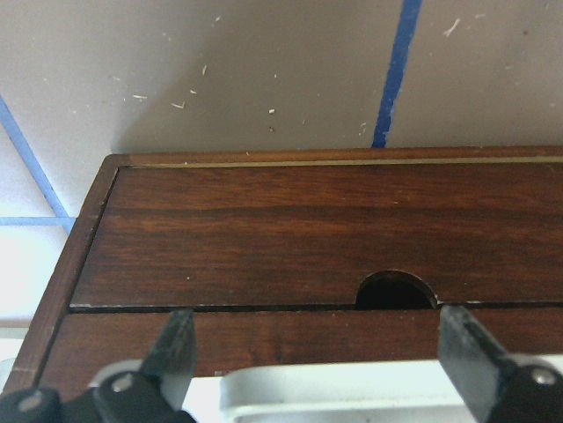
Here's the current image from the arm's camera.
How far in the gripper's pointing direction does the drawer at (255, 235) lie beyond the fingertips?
7.3 centimetres
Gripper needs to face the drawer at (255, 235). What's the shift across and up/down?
3.1 centimetres to the left, 1.0 centimetres up
